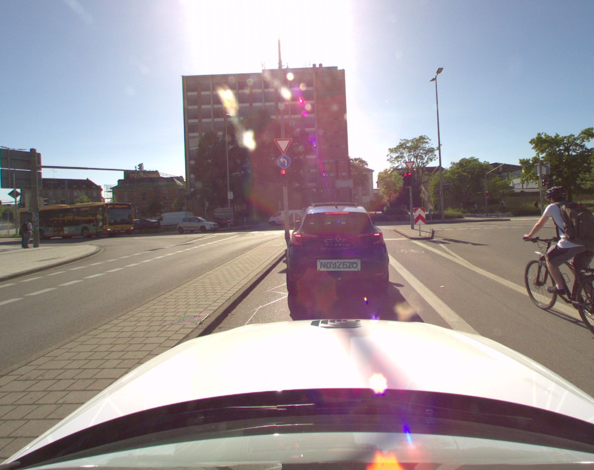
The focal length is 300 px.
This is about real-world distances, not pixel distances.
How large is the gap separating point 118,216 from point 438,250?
96.3 feet

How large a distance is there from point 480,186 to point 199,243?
37.3m

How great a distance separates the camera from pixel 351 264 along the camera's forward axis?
4.96 meters

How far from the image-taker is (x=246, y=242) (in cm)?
1438

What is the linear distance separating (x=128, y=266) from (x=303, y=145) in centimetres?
4917

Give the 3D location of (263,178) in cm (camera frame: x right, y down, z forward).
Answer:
(-532, -939, 5110)

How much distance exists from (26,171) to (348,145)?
6661cm

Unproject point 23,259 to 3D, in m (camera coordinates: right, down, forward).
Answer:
(-11.18, 0.91, 14.15)

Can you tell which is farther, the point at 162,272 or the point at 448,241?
the point at 448,241

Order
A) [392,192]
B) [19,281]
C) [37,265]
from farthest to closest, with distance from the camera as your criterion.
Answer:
[392,192], [37,265], [19,281]

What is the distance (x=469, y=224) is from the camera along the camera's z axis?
62.9 feet

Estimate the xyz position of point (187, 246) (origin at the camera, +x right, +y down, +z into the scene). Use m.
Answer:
(-4.98, 0.48, 14.87)

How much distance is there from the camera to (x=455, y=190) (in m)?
39.8

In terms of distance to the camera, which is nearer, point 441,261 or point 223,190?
point 441,261

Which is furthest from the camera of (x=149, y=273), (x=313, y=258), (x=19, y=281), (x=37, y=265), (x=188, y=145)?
(x=188, y=145)

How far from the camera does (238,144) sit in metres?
52.7

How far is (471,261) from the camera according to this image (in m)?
7.68

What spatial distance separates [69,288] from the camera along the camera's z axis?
738cm

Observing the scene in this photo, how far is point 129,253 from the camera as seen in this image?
13784 millimetres

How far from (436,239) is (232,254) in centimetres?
815

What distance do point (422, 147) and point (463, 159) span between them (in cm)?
2342

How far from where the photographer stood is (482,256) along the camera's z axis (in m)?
8.24

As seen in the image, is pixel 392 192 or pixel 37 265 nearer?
pixel 37 265
